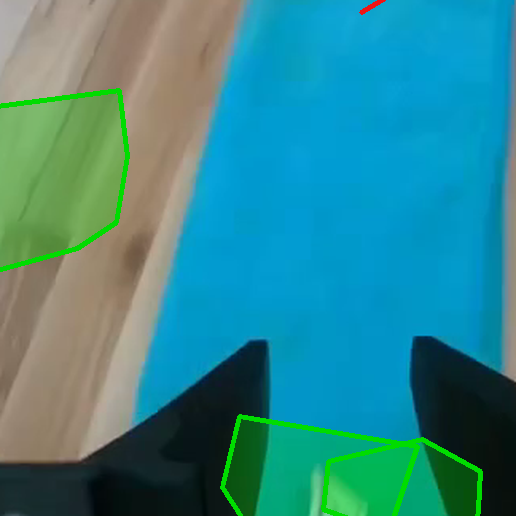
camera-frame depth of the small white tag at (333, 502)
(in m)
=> 0.20 m
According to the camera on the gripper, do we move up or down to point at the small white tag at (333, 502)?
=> down
